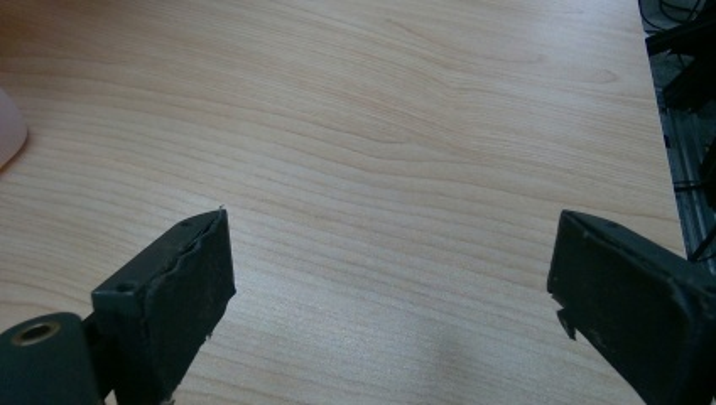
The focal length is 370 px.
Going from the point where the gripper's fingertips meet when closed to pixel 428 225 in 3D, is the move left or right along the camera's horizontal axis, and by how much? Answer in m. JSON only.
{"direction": "right", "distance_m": 0.023}

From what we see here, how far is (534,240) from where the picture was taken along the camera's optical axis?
16.6 centimetres

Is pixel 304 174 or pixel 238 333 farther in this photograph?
pixel 304 174

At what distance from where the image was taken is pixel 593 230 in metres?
0.078

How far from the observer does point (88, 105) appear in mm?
194

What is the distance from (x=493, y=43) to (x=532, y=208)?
12.4cm

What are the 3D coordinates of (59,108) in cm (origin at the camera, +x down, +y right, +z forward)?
(-4.9, -15.7, 19.2)

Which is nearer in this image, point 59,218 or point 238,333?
point 238,333

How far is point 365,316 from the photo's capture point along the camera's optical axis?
14.5 centimetres

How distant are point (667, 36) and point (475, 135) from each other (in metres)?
1.286

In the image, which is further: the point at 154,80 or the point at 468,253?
the point at 154,80

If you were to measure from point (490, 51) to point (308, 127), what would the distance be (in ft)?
0.429

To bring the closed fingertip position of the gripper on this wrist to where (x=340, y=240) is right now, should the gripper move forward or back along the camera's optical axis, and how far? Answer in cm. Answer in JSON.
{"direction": "forward", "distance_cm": 4.9}

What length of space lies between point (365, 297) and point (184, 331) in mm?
87

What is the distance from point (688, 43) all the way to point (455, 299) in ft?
4.652

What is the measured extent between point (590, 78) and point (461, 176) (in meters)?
0.120

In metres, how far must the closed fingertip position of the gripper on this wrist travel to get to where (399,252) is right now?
0.051

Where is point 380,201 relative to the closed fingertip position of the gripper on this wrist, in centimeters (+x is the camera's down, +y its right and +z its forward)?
(-0.7, 0.2, 6.1)

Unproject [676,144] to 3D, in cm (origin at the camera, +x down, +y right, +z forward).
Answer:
(-17.2, 94.7, 108.2)

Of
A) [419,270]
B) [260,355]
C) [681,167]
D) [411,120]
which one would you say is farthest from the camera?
[681,167]

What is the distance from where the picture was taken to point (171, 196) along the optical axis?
169 mm

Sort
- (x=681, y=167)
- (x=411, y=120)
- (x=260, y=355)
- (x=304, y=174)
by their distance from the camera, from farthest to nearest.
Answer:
1. (x=681, y=167)
2. (x=411, y=120)
3. (x=304, y=174)
4. (x=260, y=355)

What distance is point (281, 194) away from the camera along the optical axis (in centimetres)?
17.2

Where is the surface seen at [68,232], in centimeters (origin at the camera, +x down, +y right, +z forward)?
(1.3, -12.5, 15.7)

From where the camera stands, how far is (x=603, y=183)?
0.185 meters

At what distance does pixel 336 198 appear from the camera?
172mm

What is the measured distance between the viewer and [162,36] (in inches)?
8.86
